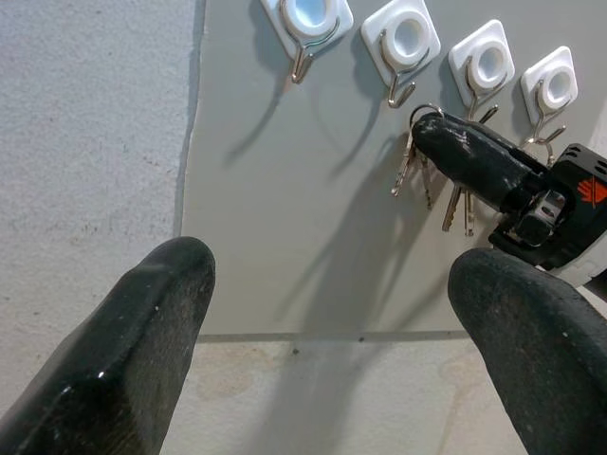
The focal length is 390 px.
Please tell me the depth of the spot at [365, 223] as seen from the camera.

roughly 26.3 centimeters

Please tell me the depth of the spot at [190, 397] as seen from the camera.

roughly 27.1 centimeters

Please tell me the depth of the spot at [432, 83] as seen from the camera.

roughly 24.4 centimeters

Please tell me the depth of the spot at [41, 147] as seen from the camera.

roughly 19.3 centimeters

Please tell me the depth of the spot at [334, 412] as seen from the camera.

roughly 32.0 centimeters

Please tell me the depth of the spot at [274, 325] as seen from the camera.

roughly 27.0 centimeters

